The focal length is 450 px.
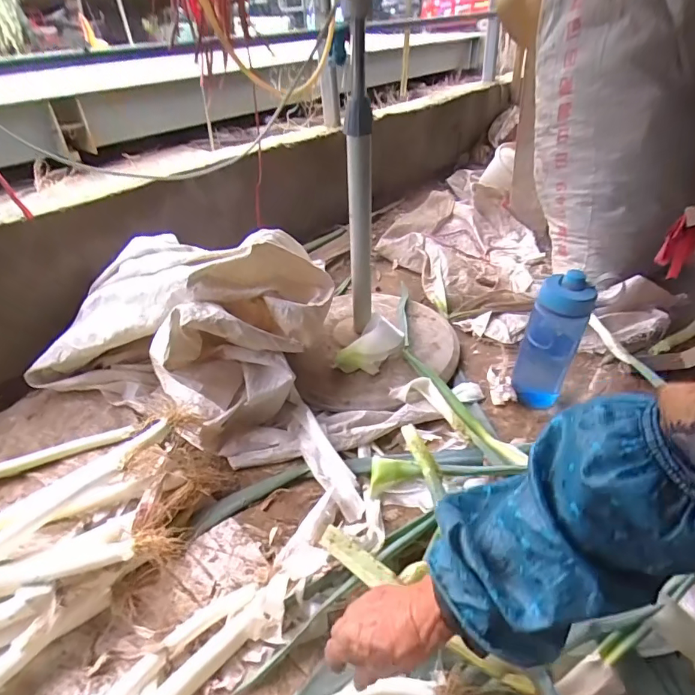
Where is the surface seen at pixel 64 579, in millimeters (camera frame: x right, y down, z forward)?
(-331, 271, 524)

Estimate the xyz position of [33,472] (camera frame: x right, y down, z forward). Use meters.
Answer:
(-0.524, 0.208, 0.748)

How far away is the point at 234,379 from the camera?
73.3 cm

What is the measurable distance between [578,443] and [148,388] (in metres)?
0.779

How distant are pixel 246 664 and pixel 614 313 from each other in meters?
0.912

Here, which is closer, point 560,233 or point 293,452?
point 293,452

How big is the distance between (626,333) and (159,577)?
0.947 m

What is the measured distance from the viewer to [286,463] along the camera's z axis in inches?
28.60

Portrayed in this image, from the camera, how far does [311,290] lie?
829mm

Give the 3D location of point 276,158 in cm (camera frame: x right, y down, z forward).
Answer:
(-18.4, -48.7, 115.7)

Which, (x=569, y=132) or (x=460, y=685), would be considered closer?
(x=460, y=685)

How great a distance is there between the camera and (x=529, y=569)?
0.309m

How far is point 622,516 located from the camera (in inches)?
10.99

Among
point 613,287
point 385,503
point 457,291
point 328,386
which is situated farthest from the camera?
point 457,291

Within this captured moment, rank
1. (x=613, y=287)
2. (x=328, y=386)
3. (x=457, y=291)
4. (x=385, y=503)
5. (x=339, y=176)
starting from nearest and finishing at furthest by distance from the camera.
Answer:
1. (x=385, y=503)
2. (x=328, y=386)
3. (x=613, y=287)
4. (x=457, y=291)
5. (x=339, y=176)

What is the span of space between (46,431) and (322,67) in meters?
1.142

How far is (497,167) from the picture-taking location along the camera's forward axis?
1542 millimetres

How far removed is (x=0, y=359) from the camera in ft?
3.062

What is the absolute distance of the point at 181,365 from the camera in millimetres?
687

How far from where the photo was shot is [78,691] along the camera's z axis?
495 millimetres

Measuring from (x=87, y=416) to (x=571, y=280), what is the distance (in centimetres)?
87.9

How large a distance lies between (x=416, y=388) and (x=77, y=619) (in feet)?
1.885

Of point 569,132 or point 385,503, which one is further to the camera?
point 569,132
